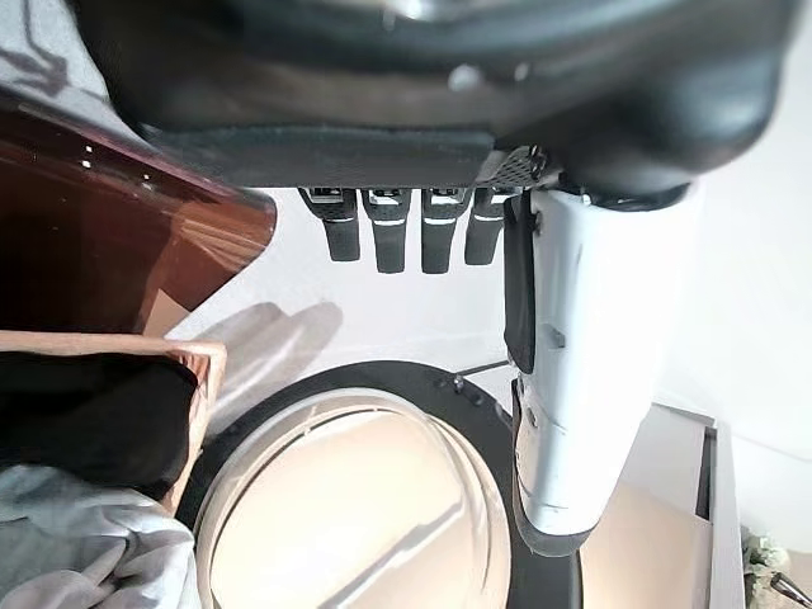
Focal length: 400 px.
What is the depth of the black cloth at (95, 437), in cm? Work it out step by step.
True span ≈ 7.2 cm
Edge pixels: (94, 484), (99, 354)
Apparent span = √((99 - 94)² + (484 - 354)²) = 130 px
Depth = focal length · true span / apparent span = 400 · 7.2 / 130 = 22.2 cm
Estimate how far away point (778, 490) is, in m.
1.069
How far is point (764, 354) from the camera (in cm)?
104.3
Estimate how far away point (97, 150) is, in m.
0.239
